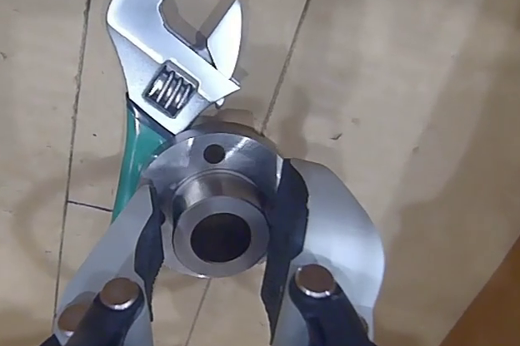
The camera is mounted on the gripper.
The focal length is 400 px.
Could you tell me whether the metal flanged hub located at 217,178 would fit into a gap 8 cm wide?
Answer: Yes.
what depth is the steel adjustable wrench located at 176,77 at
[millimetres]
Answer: Estimated at 120 mm.
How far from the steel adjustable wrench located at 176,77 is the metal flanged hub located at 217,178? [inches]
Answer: I get 1.3 in.
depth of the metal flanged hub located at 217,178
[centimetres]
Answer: I'd estimate 11.7 cm.
